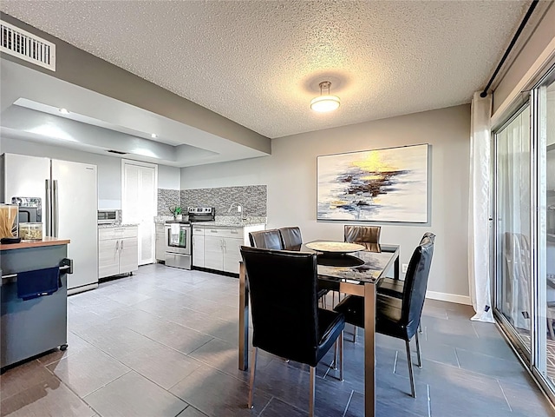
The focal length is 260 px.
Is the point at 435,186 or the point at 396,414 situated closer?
the point at 396,414

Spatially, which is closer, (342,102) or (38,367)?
(38,367)

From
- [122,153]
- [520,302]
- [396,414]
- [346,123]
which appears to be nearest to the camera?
[396,414]

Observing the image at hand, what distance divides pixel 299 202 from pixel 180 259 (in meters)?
2.58

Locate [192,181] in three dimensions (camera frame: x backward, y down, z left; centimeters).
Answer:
(-588, -62, 192)

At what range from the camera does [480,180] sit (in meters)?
2.72

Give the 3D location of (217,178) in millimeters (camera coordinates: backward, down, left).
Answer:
(-5438, -629, 1267)

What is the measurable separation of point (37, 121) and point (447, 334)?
535 cm

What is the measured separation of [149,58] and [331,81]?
1.64 meters

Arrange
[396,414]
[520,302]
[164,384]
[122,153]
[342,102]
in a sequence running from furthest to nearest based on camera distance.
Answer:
1. [122,153]
2. [342,102]
3. [520,302]
4. [164,384]
5. [396,414]

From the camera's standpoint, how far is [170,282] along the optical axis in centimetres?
405

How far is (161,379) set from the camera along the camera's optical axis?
178 cm

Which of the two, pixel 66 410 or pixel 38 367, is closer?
pixel 66 410

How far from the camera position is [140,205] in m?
5.31

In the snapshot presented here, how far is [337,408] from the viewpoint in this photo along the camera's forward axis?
1511 millimetres

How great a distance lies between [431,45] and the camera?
1.97m

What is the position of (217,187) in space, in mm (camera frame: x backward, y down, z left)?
(-5434, -446, 1266)

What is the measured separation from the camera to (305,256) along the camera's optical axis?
124cm

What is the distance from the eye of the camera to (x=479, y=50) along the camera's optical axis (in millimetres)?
2041

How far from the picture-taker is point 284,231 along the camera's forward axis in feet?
9.32

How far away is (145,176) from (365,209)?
14.5 ft

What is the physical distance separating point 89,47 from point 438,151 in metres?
3.77

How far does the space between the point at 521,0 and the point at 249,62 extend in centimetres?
183
